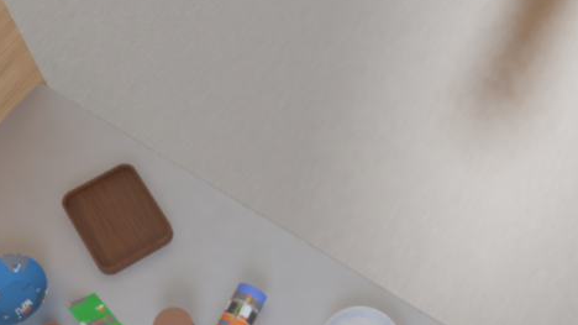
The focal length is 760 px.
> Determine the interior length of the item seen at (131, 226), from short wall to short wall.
approximately 15.5 cm
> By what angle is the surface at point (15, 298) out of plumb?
approximately 90°
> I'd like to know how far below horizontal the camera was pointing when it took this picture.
approximately 61°
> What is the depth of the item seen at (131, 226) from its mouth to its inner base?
approximately 1.4 cm
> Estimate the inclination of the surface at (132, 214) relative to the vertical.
approximately 90°
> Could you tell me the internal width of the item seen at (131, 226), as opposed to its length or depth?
approximately 12.4 cm
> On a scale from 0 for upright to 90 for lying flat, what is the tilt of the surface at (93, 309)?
approximately 57°
